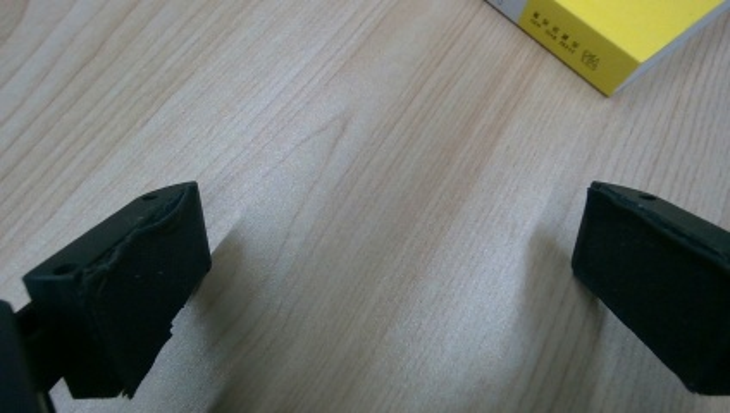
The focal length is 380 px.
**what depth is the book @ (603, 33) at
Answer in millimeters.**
Approx. 106 millimeters

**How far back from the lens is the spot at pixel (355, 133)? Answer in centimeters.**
Approx. 11.0 centimeters

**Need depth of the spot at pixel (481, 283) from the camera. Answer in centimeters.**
Approx. 9.4 centimeters

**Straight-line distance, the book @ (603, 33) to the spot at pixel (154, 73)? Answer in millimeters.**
Approx. 136 millimeters

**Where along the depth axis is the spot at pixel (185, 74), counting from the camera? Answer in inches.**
Approx. 4.6 inches

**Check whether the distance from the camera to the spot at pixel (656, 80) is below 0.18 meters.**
Yes

